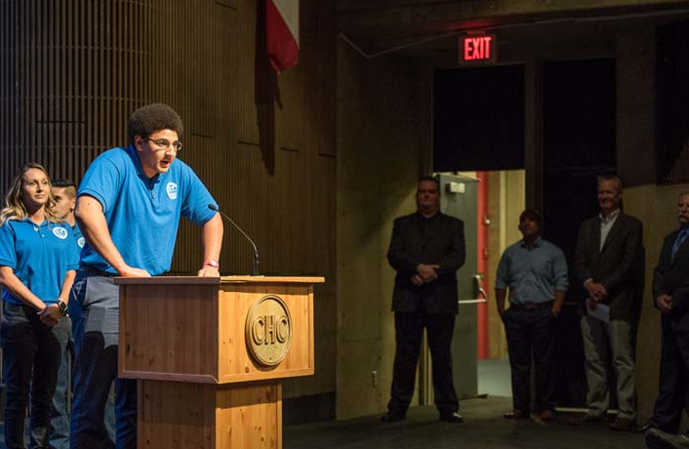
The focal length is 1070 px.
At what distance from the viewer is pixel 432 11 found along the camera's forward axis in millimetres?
7585

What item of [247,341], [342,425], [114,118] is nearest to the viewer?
[247,341]

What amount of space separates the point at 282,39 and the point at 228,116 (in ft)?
2.18

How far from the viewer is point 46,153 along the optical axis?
628 cm

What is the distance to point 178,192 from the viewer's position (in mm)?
3979

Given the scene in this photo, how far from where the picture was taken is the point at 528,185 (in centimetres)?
851

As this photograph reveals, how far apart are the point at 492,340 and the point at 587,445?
7.31 meters

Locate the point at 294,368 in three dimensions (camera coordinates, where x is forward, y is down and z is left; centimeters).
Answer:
(379, 51, 18)

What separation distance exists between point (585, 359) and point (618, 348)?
0.74 metres

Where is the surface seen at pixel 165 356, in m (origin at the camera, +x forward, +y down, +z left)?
(3.59, 0.44, 0.60)

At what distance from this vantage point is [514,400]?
7915 mm

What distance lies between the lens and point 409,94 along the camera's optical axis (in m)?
8.86

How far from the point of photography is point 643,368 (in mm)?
7541

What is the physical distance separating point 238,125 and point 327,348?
184 cm

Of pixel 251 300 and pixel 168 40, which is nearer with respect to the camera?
pixel 251 300

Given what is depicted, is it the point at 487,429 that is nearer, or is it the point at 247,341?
the point at 247,341

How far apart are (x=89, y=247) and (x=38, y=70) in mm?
2865

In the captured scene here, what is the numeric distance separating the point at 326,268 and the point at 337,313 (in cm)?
35

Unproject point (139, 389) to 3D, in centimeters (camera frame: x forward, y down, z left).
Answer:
(372, 58, 72)

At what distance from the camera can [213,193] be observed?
6735mm

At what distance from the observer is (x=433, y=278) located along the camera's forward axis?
25.0 ft

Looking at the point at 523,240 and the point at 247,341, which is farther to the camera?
the point at 523,240

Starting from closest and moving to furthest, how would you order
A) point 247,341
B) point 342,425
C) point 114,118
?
1. point 247,341
2. point 114,118
3. point 342,425
